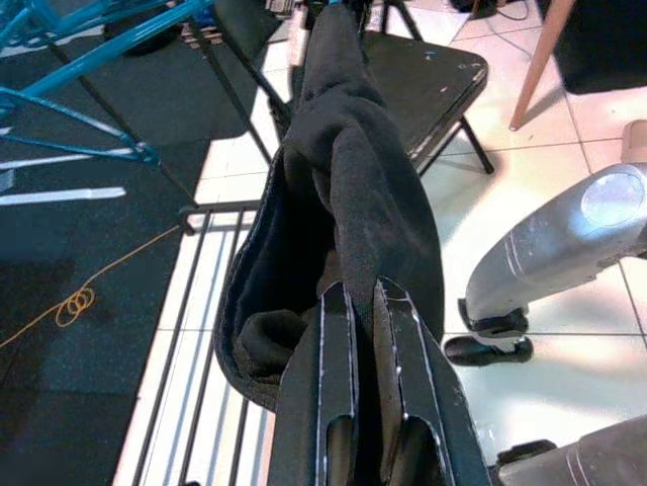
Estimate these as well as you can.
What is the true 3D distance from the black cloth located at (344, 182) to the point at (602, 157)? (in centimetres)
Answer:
roughly 116.1 cm
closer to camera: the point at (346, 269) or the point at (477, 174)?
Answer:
the point at (346, 269)
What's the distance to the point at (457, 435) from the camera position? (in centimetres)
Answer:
roughly 6.1 cm
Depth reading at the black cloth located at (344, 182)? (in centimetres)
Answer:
roughly 11.6 cm
